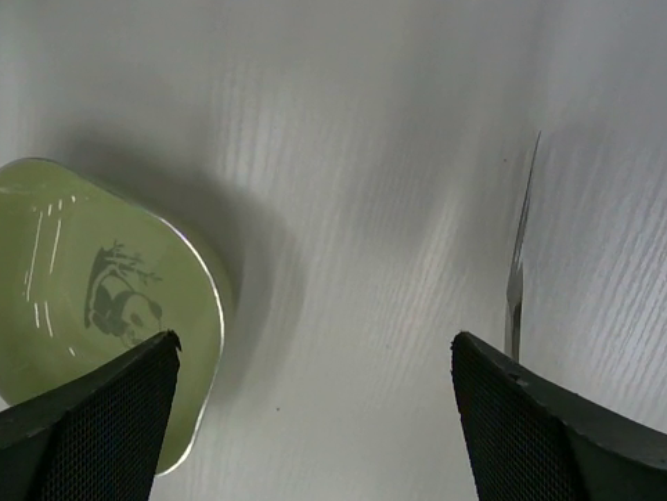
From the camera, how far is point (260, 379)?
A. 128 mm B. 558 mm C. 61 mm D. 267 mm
D.
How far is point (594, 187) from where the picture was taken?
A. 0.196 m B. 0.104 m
A.
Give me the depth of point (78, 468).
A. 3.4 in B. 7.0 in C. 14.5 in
A.
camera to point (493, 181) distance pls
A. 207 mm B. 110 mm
A.
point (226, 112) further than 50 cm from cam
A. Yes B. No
B.
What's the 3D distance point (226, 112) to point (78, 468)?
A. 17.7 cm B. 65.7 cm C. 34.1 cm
A.
